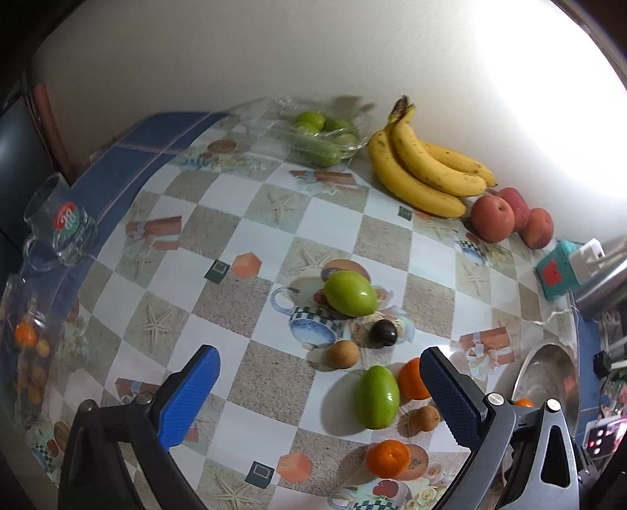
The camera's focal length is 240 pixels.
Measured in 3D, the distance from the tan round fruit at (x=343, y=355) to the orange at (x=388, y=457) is 0.098 metres.
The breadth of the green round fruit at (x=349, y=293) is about 0.052 metres.
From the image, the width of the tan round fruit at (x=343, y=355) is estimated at 0.029 metres.
